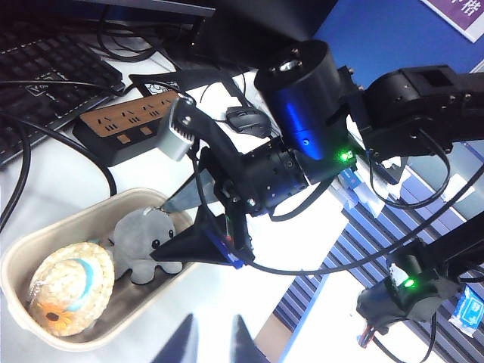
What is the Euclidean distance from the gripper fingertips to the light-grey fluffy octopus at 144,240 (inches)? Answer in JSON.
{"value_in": 10.2}
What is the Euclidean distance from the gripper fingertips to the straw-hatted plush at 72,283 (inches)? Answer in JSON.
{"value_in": 8.8}
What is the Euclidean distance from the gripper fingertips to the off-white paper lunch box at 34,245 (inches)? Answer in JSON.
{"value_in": 10.3}
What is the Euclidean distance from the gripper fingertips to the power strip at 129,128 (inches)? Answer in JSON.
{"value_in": 16.5}
